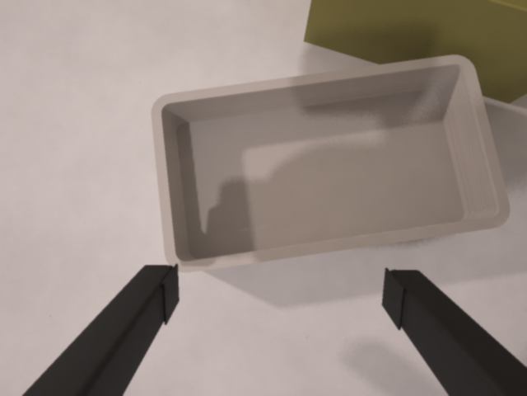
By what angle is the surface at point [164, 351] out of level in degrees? 0 deg
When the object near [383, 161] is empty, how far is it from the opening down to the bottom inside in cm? 3.0 centimeters
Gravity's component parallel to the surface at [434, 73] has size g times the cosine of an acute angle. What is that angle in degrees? 0 deg
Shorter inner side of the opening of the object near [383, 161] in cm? 8.5 centimeters
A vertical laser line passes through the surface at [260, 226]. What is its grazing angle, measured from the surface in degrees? 90 deg
